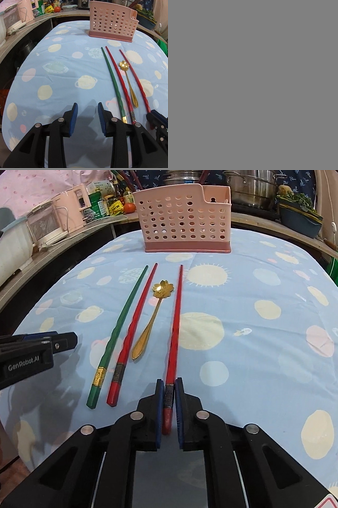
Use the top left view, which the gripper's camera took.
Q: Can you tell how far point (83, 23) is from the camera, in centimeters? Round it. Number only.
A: 36
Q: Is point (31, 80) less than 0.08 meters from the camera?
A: No
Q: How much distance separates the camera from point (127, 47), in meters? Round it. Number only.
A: 0.23
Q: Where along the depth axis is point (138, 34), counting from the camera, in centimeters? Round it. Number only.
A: 33
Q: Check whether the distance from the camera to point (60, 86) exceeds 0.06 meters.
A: Yes
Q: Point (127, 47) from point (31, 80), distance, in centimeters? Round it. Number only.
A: 31
